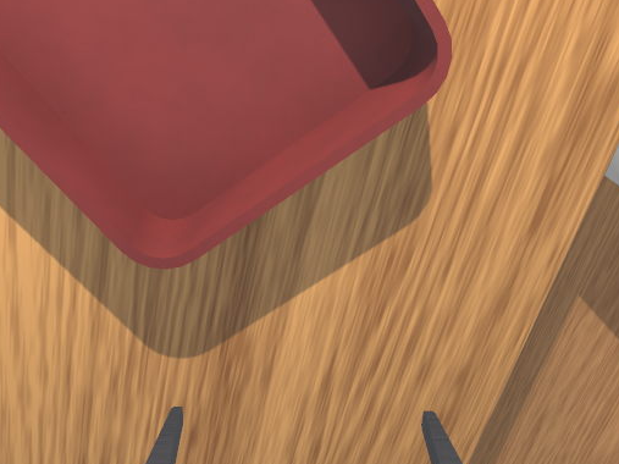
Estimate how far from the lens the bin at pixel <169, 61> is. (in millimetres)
322 mm.
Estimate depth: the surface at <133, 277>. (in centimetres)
38.3 cm.
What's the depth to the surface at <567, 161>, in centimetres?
37.7 cm.
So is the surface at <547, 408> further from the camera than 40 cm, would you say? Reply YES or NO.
YES.
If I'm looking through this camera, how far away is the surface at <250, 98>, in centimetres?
33.6 cm.
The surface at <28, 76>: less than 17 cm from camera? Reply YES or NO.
NO.
